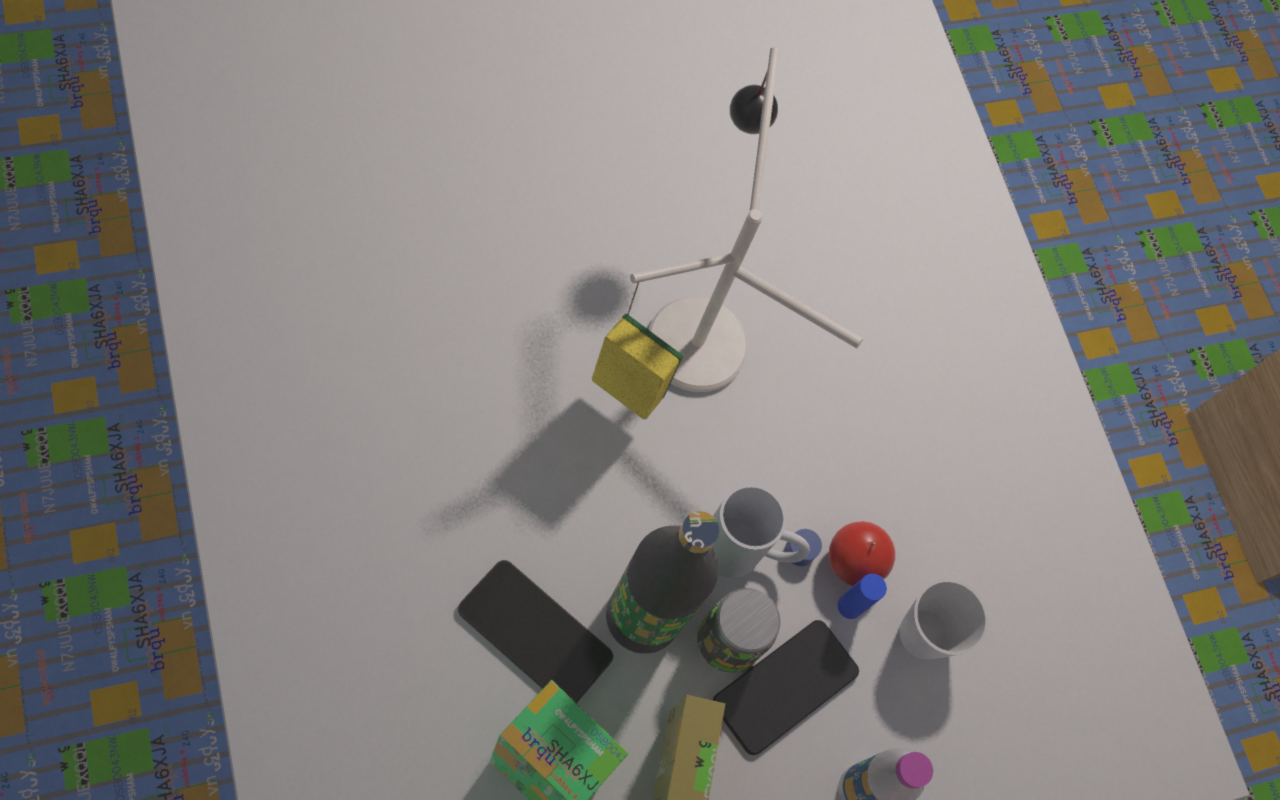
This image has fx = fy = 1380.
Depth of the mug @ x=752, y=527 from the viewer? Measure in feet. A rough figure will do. 5
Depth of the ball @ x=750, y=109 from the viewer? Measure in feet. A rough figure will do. 4
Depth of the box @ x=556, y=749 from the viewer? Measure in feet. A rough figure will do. 4
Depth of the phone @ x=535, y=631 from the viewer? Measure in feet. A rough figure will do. 4
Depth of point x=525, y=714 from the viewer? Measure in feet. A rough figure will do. 4
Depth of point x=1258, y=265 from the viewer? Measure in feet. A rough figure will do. 9
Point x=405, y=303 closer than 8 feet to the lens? Yes.
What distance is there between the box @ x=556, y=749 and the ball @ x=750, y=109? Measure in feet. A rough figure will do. 2
